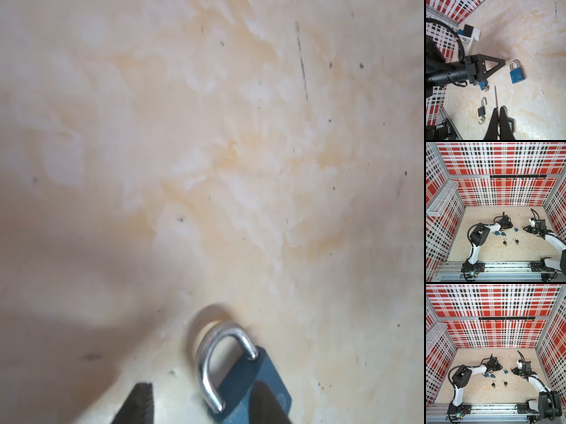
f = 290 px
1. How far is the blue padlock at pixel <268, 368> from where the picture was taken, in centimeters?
Roughly 13.5 cm
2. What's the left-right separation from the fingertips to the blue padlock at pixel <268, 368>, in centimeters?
Right by 3.3 cm
